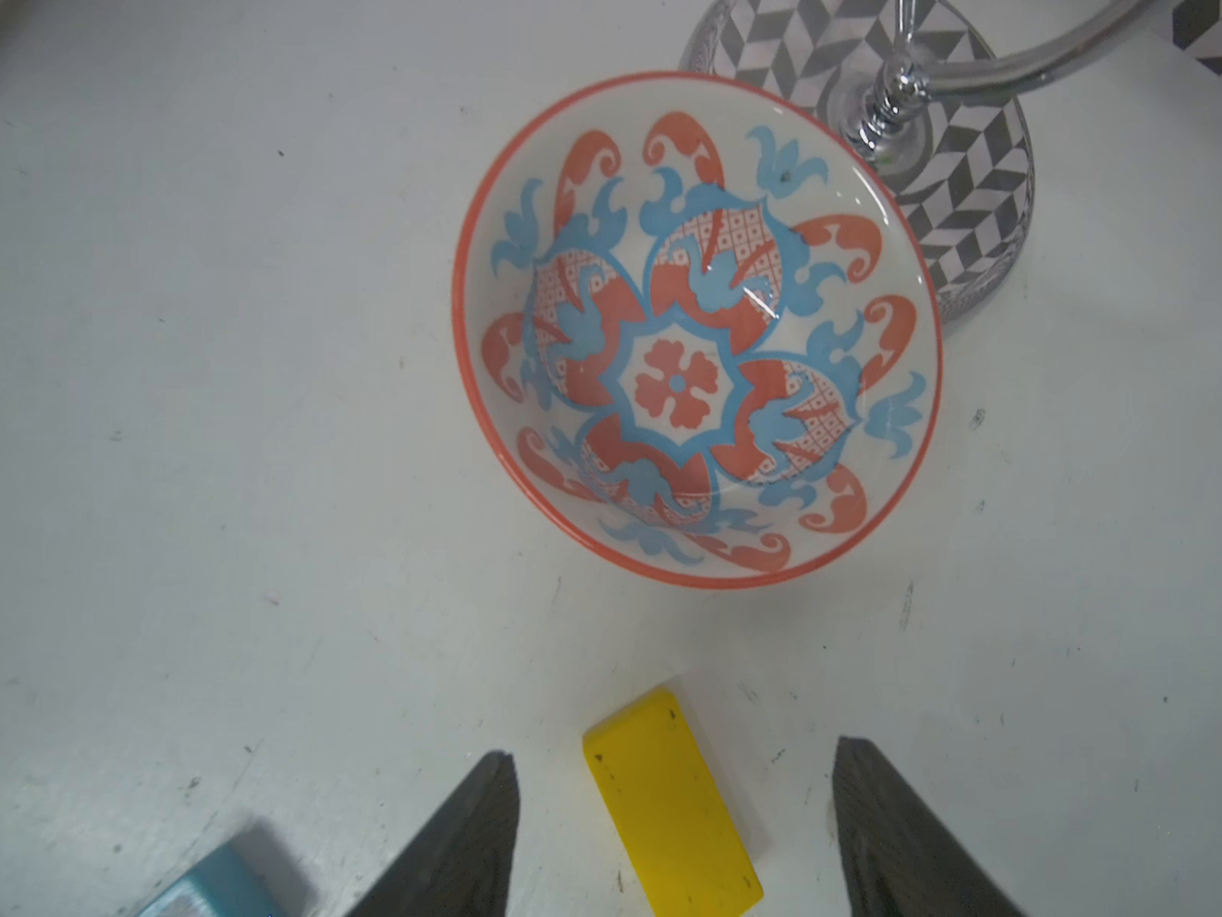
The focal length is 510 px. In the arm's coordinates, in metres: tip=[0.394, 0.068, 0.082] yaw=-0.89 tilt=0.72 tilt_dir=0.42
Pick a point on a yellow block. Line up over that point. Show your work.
Yellow block: at (654, 778)
Where the gripper would land: (604, 700)
Error right in the image ≈ 0.013 m
Error up in the image ≈ -0.017 m
Image right, in the arm's axes = (cos(yaw), sin(yaw)) = (cos(-0.89), sin(-0.89)) = (0.629, -0.777)
Image up, in the arm's axes = (-sin(yaw), cos(yaw)) = (0.777, 0.629)
Move = error right × image right + error up × image up = 0.013 × (0.629, -0.777) + (-0.017) × (0.777, 0.629) = (-0.005, -0.021) m
New position = tip + move = (0.394, 0.068) + (-0.005, -0.021) = (0.389, 0.047) m
Length of the move = √((-0.005)² + (-0.021)²) = 0.022 m
Lined up before moving (within 0.02 m)? 0.022 ≥ 0.02, so no
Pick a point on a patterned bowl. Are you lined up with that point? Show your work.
Patterned bowl: at (699, 332)
Where the gripper would land: (604, 700)
Error right in the image ≈ 0.027 m
Error up in the image ≈ 0.111 m
Image right, in the arm's axes = (cos(yaw), sin(yaw)) = (cos(-0.89), sin(-0.89)) = (0.629, -0.777)
Image up, in the arm's axes = (-sin(yaw), cos(yaw)) = (0.777, 0.629)
Move = error right × image right + error up × image up = 0.027 × (0.629, -0.777) + 0.111 × (0.777, 0.629) = (0.103, 0.049) m
New position = tip + move = (0.394, 0.068) + (0.103, 0.049) = (0.497, 0.117) m
Length of the move = √(0.103² + 0.049²) = 0.114 m
Lined up (within 0.02 m)? 0.114 ≥ 0.02, so no
